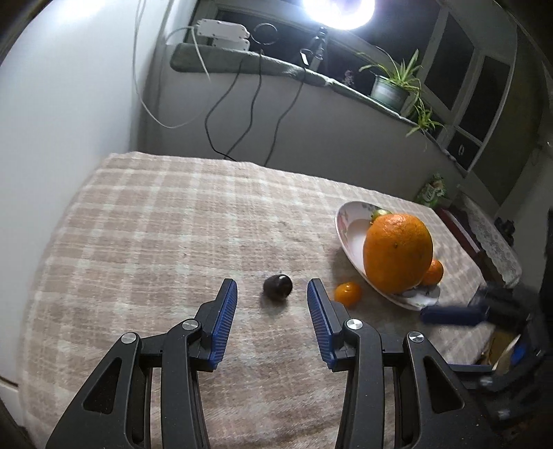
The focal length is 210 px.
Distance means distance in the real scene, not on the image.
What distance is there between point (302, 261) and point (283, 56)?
584 millimetres

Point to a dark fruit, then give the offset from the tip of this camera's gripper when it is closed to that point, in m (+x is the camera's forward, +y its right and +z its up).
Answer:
[277, 286], offset (0.040, 0.004, -0.012)

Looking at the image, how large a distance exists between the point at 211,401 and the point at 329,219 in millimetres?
261

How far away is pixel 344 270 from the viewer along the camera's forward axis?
229 millimetres

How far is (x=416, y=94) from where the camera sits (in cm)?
50.7

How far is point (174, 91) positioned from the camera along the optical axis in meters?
0.415

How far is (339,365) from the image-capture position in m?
0.064

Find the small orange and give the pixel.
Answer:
(348, 294)

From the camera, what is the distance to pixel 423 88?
1.113 metres

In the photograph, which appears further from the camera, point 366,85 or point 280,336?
point 366,85

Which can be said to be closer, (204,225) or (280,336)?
(280,336)

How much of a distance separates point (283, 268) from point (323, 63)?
136.8 cm

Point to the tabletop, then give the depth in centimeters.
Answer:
(145, 220), 19.2 centimeters

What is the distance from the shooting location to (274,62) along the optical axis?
1.373ft

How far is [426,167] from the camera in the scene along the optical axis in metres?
0.781

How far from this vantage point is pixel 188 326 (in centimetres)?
7.5

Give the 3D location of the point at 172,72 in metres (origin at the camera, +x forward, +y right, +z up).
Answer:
(0.376, -0.249, 0.392)

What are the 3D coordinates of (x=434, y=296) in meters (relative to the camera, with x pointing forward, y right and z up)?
(0.195, 0.199, -0.082)

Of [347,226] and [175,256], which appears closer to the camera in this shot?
[175,256]

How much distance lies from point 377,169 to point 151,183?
77.5cm
